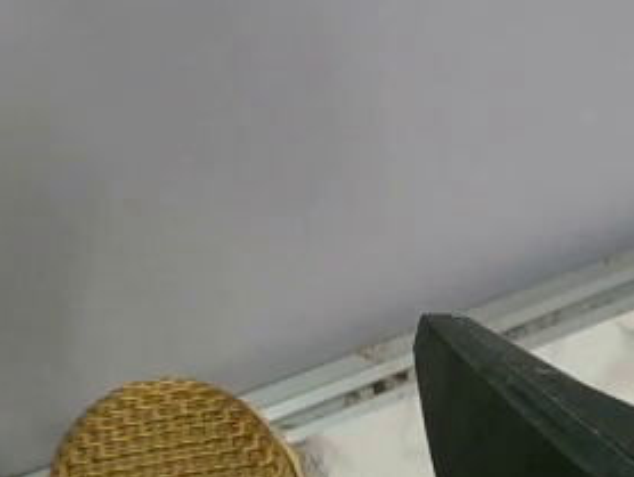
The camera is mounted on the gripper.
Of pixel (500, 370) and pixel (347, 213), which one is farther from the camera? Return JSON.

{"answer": "pixel (347, 213)"}

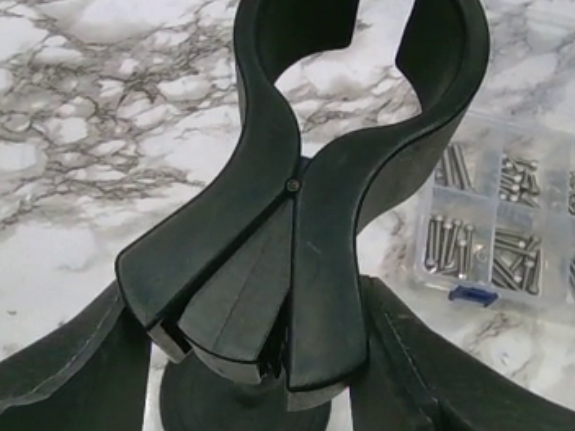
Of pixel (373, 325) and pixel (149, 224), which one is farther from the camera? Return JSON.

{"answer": "pixel (149, 224)"}

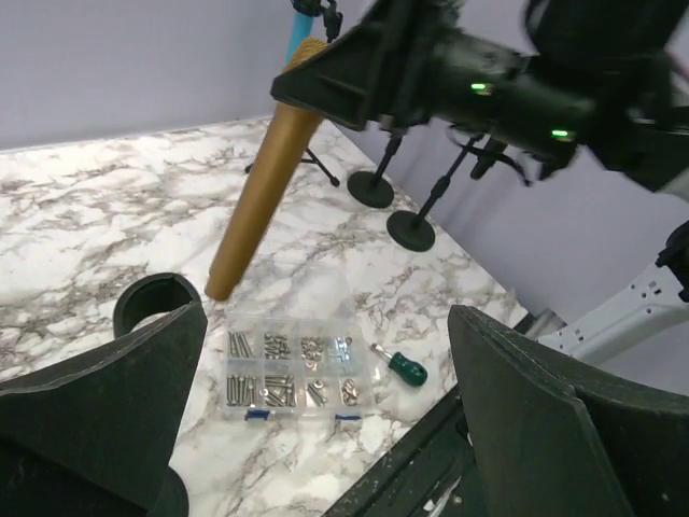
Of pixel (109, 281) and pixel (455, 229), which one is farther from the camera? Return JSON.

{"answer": "pixel (455, 229)"}

